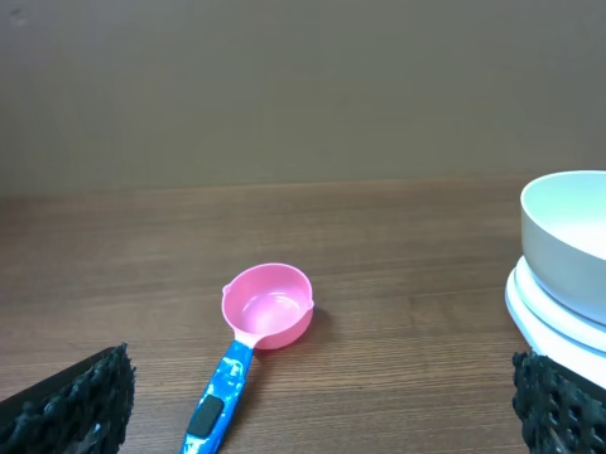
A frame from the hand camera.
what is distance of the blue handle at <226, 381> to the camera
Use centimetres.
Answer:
Around 28.4 centimetres.
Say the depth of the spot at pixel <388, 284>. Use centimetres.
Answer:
Around 39.5 centimetres.
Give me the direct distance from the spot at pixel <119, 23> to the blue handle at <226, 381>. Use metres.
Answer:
Around 0.474 metres.
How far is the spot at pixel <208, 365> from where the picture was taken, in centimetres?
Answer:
Around 32.4 centimetres.
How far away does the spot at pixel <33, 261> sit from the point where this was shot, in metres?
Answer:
Around 0.477 metres.
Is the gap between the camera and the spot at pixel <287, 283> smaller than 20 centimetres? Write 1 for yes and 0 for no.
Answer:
0
